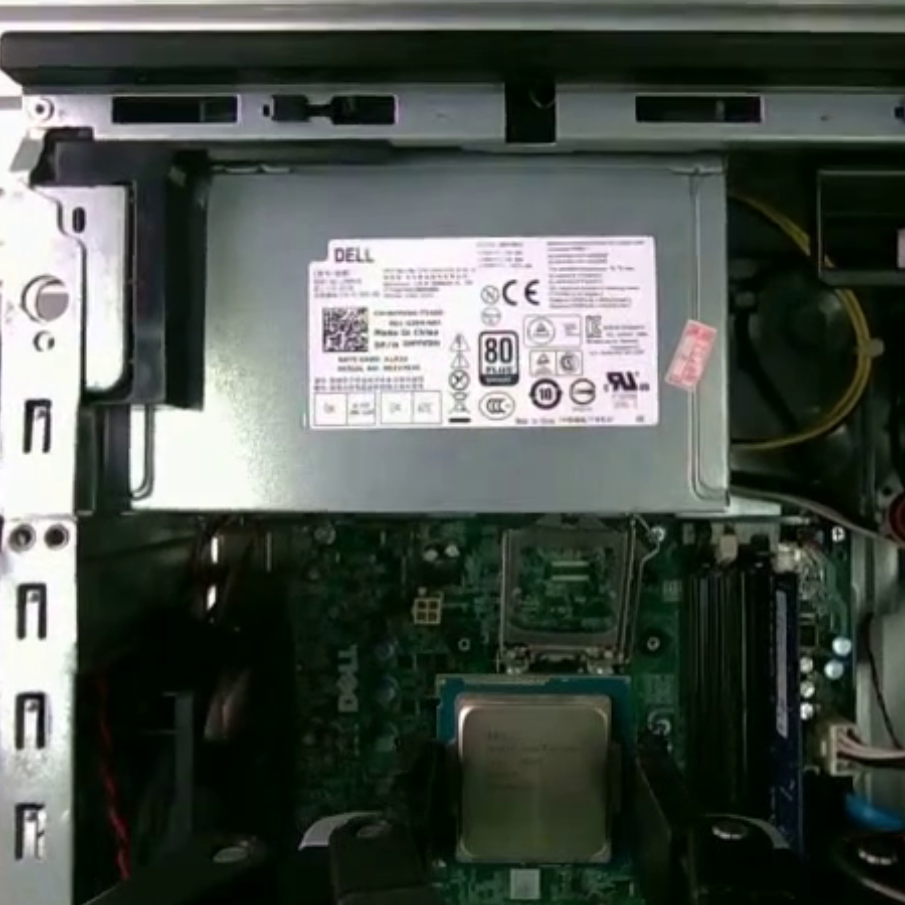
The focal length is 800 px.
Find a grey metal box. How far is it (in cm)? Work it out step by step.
Position in the image: (244, 453)
Edge pixels: (430, 159), (430, 511)
Size in the image = 511 - 159 = 352 px
Real size: about 7.9 cm
Depth = focal length * real size / size in the image = 800 * 7.9 / 352 = 18.0 cm
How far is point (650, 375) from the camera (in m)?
0.18
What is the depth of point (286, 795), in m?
0.26
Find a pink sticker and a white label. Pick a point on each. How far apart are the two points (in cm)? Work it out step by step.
Pink sticker: pixel (686, 367), depth: about 17.8 cm
White label: pixel (437, 332), depth: about 17.8 cm
Gap in the image plane: about 5.6 cm
Depth gap = 17.8 - 17.8 = 0.0 cm
Distance = sqrt(gap in the image plane^2 + depth gap^2) = sqrt(5.6^2 + 0.0^2) = 5.6 cm
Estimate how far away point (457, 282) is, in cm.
17.8
